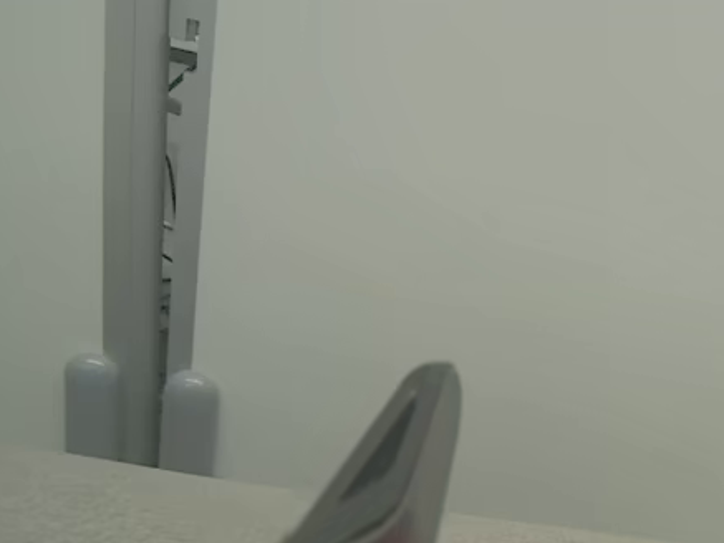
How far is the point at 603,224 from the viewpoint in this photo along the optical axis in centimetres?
58.7

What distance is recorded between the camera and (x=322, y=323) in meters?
0.65

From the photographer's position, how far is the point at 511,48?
1.836 ft

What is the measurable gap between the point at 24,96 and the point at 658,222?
44.0 centimetres

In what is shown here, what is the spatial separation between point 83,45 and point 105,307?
0.617 ft

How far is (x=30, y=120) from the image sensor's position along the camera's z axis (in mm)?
636

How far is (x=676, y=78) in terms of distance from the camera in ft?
1.78

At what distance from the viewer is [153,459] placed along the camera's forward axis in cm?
70.7

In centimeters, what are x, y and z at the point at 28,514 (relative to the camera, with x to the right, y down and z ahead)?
(-11.6, 8.9, 33.7)

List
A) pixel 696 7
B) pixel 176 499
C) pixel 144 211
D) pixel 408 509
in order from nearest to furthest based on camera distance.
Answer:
pixel 408 509
pixel 176 499
pixel 696 7
pixel 144 211

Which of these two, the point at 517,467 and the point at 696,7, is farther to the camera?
the point at 517,467

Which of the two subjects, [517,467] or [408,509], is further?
[517,467]

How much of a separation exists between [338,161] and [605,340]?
23.9 cm

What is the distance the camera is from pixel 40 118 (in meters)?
0.63

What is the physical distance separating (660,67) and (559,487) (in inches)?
13.97

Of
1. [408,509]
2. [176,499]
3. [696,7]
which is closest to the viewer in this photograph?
[408,509]

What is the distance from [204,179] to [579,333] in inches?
11.47

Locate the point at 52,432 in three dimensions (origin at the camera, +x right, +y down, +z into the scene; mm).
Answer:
(-231, 127, 721)

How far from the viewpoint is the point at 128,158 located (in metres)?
0.64

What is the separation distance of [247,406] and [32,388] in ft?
0.52

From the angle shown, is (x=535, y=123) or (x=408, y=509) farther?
(x=535, y=123)

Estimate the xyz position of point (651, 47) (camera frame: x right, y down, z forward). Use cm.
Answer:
(19.5, -15.7, 54.0)

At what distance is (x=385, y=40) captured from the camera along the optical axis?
1.886 feet
